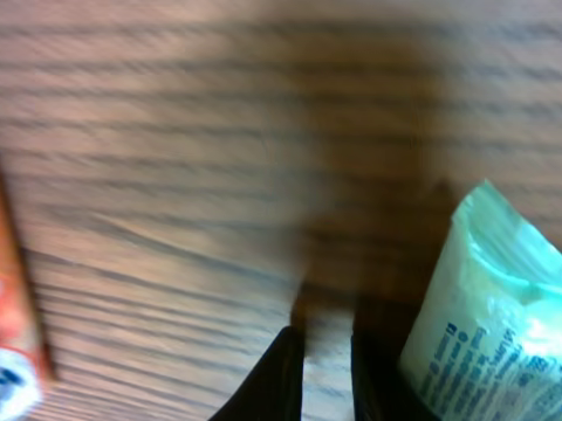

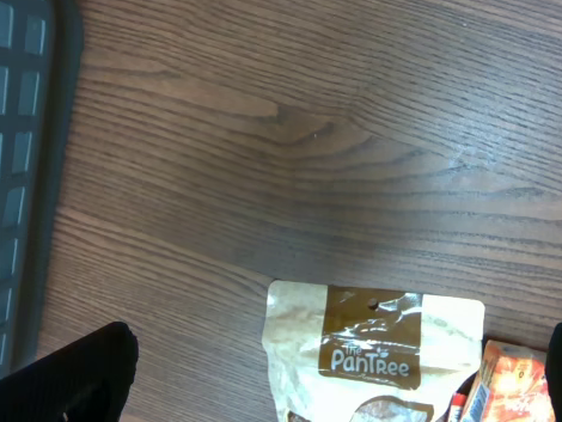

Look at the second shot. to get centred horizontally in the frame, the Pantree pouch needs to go left.
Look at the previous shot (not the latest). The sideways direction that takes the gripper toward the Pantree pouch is left.
